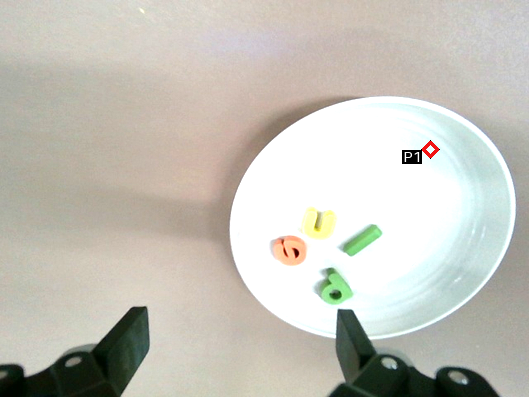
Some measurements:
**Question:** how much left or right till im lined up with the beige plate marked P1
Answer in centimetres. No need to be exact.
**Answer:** 12 cm right.

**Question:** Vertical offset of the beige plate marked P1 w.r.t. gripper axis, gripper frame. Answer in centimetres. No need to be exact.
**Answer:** 9 cm up.

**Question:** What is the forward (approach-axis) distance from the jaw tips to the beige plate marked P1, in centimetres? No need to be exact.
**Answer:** 6 cm.

